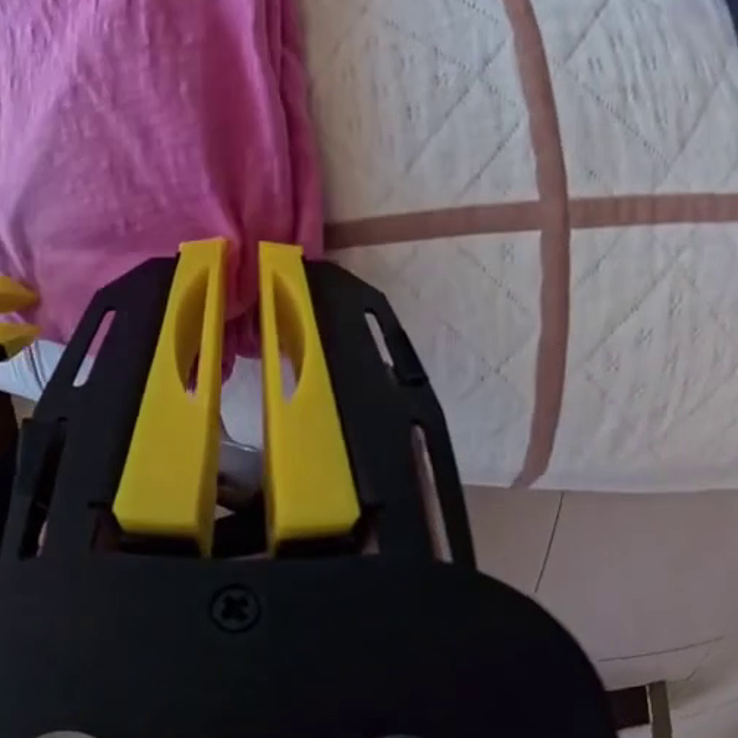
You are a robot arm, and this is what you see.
**Camera-to-spot at pixel column 28, row 25 range (inches)?**
4.9 inches.

**I'm checking: the spot at pixel column 461, row 336 further than 10 inches from the camera?**
No.

**How far would I have to move to get from the spot at pixel column 313, row 84 to the spot at pixel column 351, row 190 in a straight line (inches)?**
2.1 inches.

